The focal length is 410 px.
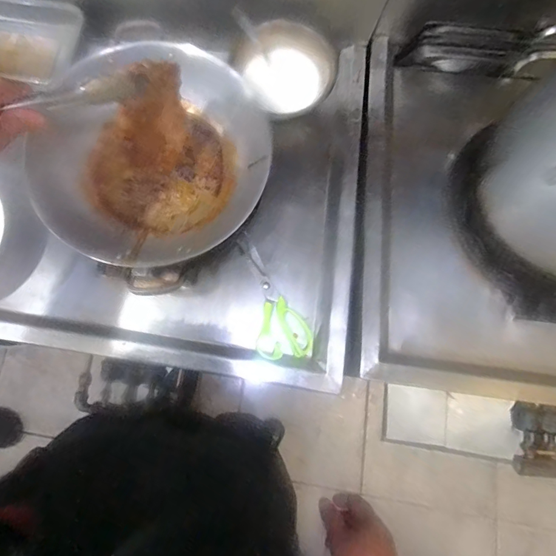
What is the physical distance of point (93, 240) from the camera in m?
0.578

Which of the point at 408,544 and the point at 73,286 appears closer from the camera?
the point at 73,286

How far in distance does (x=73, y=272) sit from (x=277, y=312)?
1.097 feet

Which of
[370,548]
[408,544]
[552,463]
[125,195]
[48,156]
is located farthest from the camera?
[408,544]

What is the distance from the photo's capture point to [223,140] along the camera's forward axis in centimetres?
65.6

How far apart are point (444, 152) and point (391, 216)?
0.163 m

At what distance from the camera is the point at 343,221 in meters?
0.699

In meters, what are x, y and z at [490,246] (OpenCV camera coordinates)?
(0.321, -0.054, 0.684)

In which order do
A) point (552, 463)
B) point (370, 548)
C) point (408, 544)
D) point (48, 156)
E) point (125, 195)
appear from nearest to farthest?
point (370, 548), point (48, 156), point (125, 195), point (552, 463), point (408, 544)

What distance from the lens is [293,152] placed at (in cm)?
67.4

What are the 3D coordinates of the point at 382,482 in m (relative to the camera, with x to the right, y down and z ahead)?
(0.305, 0.620, 1.374)

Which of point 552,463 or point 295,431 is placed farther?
point 295,431

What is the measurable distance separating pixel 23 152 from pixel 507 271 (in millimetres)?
759

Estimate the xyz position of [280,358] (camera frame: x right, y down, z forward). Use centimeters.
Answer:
(-0.3, 11.9, 63.7)

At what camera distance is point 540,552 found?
1.406 m

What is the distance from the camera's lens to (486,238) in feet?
2.250

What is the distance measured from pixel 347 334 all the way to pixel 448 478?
99.9 cm

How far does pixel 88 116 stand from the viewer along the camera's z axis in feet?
2.014

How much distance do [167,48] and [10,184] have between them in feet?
1.078

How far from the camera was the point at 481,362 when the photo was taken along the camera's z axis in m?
0.706

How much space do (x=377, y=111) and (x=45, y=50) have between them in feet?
2.205

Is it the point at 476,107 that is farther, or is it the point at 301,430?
the point at 301,430

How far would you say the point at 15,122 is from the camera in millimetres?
356
